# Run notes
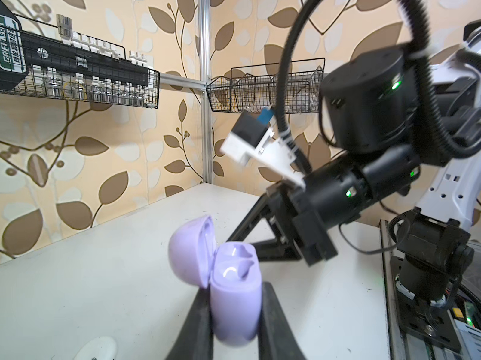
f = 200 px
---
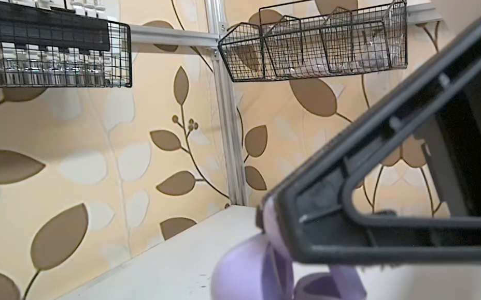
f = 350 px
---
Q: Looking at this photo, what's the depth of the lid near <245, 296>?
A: 8.0 centimeters.
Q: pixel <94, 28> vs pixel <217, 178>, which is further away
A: Pixel <217, 178>.
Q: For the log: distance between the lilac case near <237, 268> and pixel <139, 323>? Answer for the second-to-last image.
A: 33.1 centimeters.
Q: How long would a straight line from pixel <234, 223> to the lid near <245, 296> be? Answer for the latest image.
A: 76.6 centimeters.
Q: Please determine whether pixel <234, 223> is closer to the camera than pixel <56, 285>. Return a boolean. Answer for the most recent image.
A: False
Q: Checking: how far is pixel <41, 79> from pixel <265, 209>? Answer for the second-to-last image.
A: 44.1 centimeters.
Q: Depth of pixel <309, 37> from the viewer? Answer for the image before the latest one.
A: 65.0 centimeters.
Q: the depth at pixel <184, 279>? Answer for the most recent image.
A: 63.1 centimeters.
